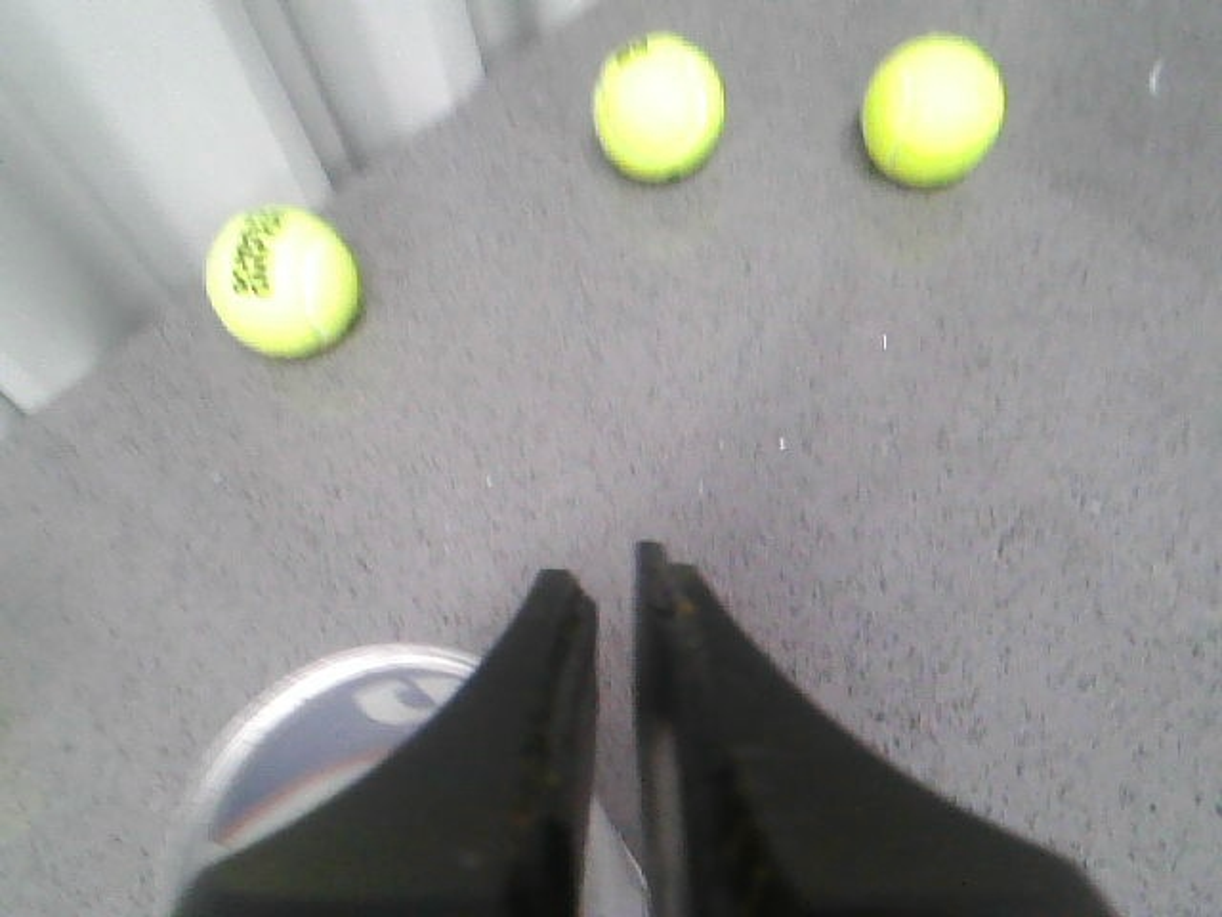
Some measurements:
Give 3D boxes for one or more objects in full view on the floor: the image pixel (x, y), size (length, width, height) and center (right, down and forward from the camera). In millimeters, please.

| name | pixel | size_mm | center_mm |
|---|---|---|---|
| yellow tennis ball | [279, 279] | [69, 67, 63] | [-157, -79, 467] |
| yellow tennis ball | [934, 107] | [65, 52, 66] | [160, -168, 470] |
| yellow tennis ball | [659, 106] | [66, 55, 67] | [26, -176, 492] |

